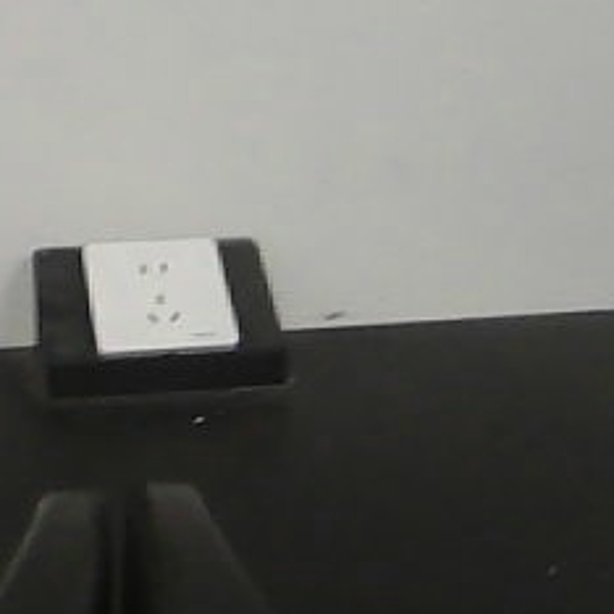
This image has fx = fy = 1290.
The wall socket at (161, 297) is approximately 8.7 cm in width.
